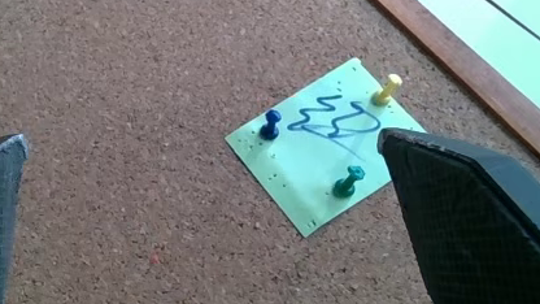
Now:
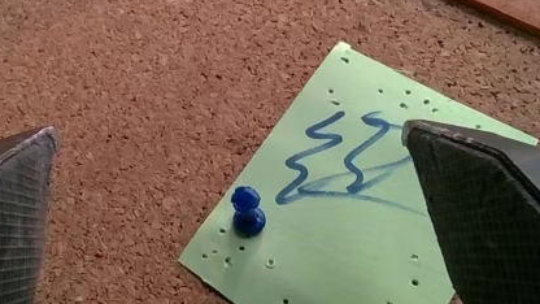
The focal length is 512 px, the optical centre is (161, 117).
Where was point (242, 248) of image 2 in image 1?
[260, 144]
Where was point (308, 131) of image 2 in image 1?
[317, 99]
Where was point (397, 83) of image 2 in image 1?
[376, 90]
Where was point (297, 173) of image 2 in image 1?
[304, 118]
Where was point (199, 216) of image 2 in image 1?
[242, 122]
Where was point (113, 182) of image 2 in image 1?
[197, 91]
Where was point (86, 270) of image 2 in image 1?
[172, 131]
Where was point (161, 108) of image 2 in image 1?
[234, 58]
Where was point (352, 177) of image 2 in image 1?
[333, 129]
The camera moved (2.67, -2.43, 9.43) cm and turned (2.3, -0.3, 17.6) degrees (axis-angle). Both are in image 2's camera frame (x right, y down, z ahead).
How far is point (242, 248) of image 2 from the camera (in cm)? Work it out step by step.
In image 1: (260, 144)
Lens distortion: small
Corrected for the turn = (260, 144) rotated by (-2.3, 0.3, -17.6) degrees = (270, 133)
Disparity in y = 133 − 248 = -115 px
Pixels from centre = 133 − 117 = 16 px
Depth = (focal length × move down − pixels from centre × move ahead) / disparity = (512 × (-2.43) − 16 × 9.43) / (-115) = (-1244.16 − 150.88) / (-115) = -1395.04 / (-115) = 12.1 cm
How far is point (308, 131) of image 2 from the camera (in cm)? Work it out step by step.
In image 1: (317, 99)
Lens distortion: small
Corrected for the turn = (317, 99) rotated by (-2.3, 0.3, -17.6) degrees = (310, 73)
Disparity in y = 73 − 131 = -58 px
Pixels from centre = 73 − 117 = -44 px
Depth = (focal length × move down − pixels from centre × move ahead) / disparity = (512 × (-2.43) − (-44) × 9.43) / (-58) = (-1244.16 − (-414.92)) / (-58) = -829.24 / (-58) = 14.3 cm
